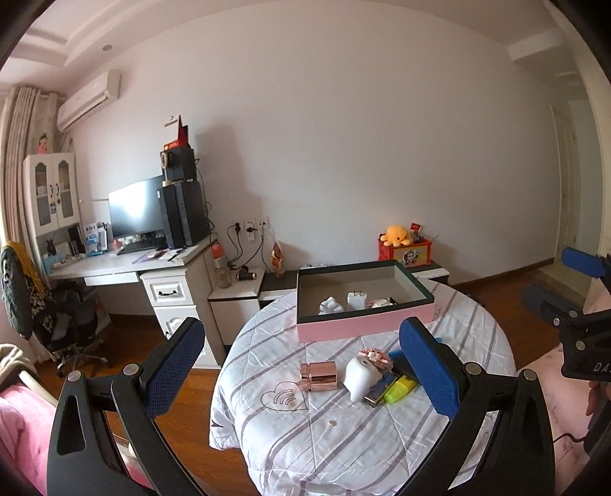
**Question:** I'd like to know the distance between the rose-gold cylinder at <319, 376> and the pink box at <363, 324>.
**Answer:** Around 0.16 m.

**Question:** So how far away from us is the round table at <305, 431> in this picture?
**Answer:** Around 0.24 m.

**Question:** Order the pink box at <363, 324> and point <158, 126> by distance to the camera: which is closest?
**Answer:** The pink box at <363, 324>.

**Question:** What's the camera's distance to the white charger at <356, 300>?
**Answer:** Around 0.47 m.

